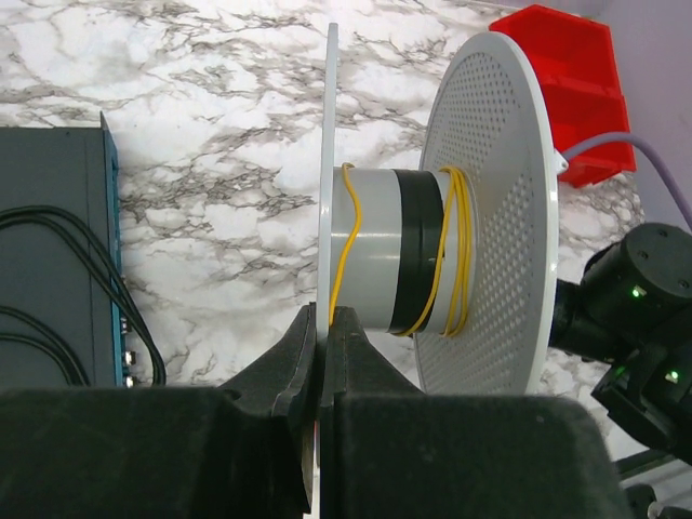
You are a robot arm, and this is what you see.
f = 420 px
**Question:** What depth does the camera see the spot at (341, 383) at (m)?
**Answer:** 0.081 metres, roughly.

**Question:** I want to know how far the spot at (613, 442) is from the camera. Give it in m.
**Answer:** That's 0.565 metres.

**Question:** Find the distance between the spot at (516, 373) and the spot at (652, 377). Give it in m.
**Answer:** approx 0.229 metres

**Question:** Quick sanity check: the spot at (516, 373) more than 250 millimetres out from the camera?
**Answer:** No.

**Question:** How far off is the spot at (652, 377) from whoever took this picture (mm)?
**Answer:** I'd estimate 293 millimetres.

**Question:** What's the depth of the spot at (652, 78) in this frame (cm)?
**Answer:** Roughly 69.3 centimetres from the viewpoint.

